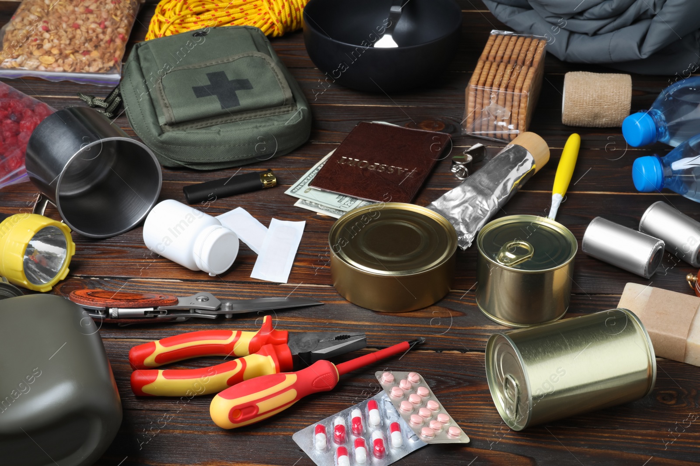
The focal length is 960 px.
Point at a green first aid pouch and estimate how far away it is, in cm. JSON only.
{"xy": [214, 98], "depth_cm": 89.7}
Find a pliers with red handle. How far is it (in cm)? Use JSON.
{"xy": [232, 343], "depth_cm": 69.5}
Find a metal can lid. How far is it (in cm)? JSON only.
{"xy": [393, 239], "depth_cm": 75.5}
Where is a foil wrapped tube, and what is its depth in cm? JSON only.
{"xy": [484, 193], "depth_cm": 82.5}
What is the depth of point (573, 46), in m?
1.003
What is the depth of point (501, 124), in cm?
90.8
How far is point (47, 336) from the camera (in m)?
0.624
